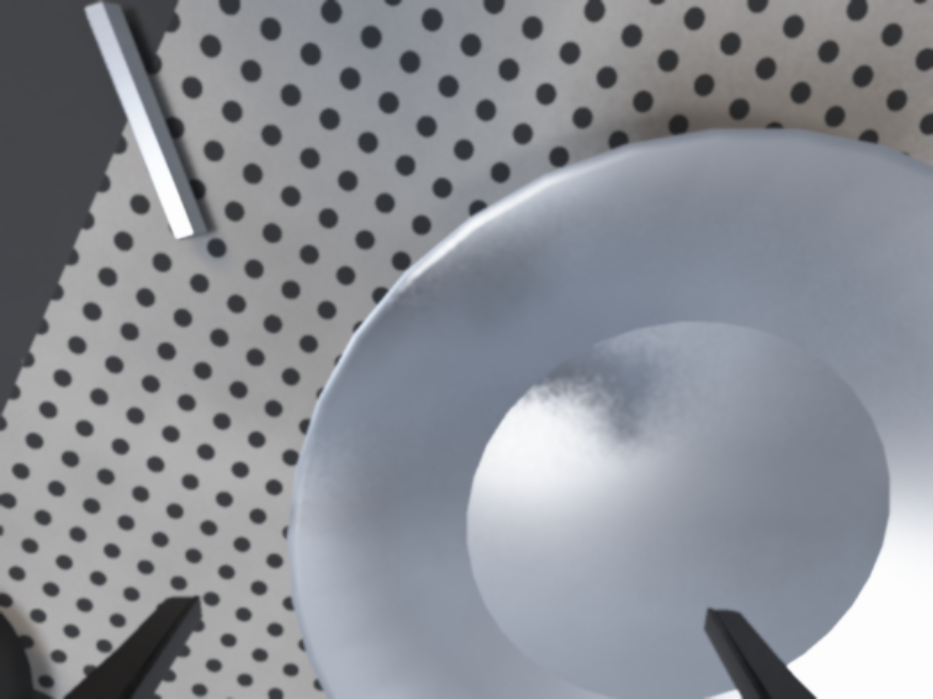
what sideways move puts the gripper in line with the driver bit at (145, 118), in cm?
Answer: left 7.7 cm
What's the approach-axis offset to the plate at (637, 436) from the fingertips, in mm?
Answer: 54 mm
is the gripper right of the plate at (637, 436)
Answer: no
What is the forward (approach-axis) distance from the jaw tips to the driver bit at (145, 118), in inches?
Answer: 2.1 in
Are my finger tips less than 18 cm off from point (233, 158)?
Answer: yes
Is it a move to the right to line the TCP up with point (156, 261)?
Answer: no
